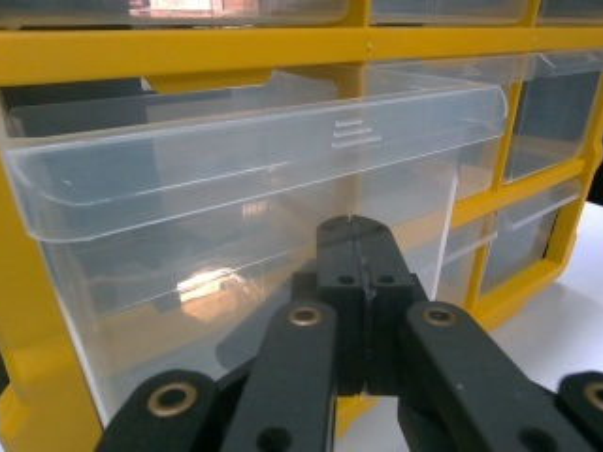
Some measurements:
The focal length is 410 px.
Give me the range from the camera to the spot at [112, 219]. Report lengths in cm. 6.9 cm
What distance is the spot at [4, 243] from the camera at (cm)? 10.5 cm
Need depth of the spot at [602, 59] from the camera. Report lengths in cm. 25.6 cm
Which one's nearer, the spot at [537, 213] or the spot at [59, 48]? The spot at [59, 48]
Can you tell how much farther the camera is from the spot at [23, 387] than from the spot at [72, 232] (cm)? 5.2 cm
